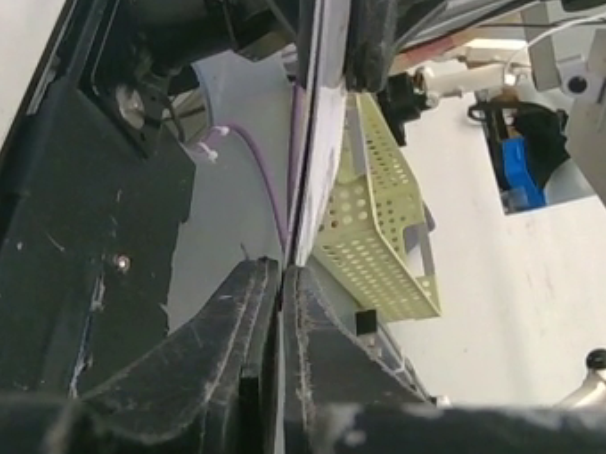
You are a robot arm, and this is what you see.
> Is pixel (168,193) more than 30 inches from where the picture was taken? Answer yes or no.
No
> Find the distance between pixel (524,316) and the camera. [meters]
About 2.55 meters
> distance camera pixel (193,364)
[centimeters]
About 9 centimeters
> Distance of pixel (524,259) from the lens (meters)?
About 2.67 meters
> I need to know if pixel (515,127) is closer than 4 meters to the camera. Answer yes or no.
Yes
